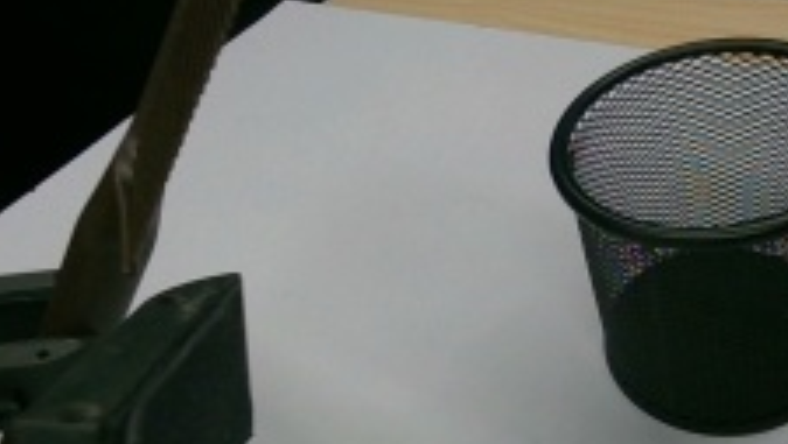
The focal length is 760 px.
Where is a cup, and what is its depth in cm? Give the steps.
Location: (719, 145)
Edge pixels: (637, 403), (752, 40)
Span in pixels = √((752 − 637)² + (403 − 40)²) = 381 px
Actual span ≈ 12.4 cm
Distance from the camera = focal length × actual span ÷ span in pixels = 760 × 12.4 ÷ 381 = 24.7 cm
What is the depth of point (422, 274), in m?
0.347
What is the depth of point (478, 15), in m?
0.546
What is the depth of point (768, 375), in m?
0.232
